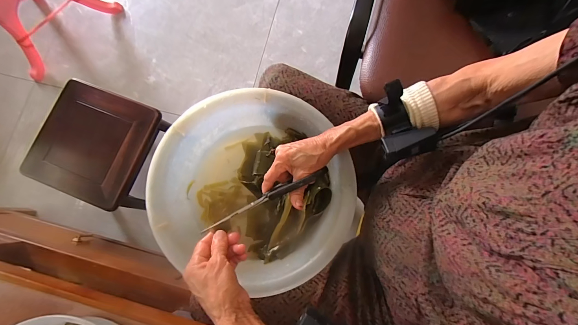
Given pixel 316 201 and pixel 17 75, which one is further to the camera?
pixel 17 75

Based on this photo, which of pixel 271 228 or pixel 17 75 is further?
pixel 17 75

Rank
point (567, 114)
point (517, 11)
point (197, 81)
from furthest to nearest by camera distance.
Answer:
point (197, 81) > point (517, 11) > point (567, 114)

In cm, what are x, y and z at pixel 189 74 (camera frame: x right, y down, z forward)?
(-35.8, -31.8, 99.4)

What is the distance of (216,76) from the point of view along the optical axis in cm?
99.0

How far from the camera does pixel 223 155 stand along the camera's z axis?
0.560m

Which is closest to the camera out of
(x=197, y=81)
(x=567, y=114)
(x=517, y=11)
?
(x=567, y=114)

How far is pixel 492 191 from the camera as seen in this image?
0.883 ft

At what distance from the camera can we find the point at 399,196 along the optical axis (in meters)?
0.396

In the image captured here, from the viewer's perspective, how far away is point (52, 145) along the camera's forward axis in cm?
68.9

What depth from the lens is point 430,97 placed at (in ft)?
1.218

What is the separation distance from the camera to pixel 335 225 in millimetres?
441

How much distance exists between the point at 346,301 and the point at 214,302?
222 millimetres

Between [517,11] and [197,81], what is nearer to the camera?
[517,11]

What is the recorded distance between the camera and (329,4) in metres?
1.024

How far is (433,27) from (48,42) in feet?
4.241

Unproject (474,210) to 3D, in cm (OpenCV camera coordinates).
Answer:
(18.3, 4.8, 27.2)

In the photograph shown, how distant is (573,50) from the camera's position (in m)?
0.238

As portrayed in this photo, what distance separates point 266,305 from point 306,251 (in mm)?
101

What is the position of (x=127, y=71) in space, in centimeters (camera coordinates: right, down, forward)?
(-59.5, -33.5, 101.5)

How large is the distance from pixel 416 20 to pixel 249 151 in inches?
15.25

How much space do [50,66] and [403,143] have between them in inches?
50.03

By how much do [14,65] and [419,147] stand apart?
142.9cm
